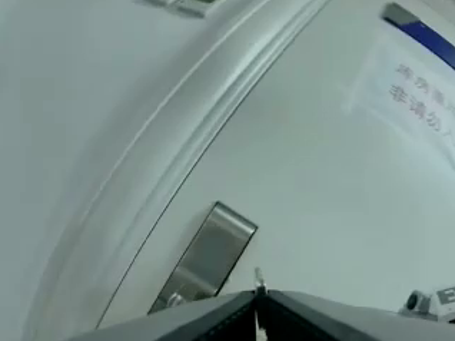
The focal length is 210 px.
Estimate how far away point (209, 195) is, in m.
0.306
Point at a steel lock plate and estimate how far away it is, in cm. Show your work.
Position in the image: (206, 255)
Opposite edges: (181, 254), (227, 281)
Size in pixels = sqrt((227 - 181)**2 + (281 - 254)**2) = 53 px
Physical size ~ 7.1 cm
Distance from the camera = focal length * physical size / size in pixels = 210 * 7.1 / 53 = 28.1 cm
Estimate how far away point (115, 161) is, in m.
0.287
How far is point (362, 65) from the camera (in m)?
0.366
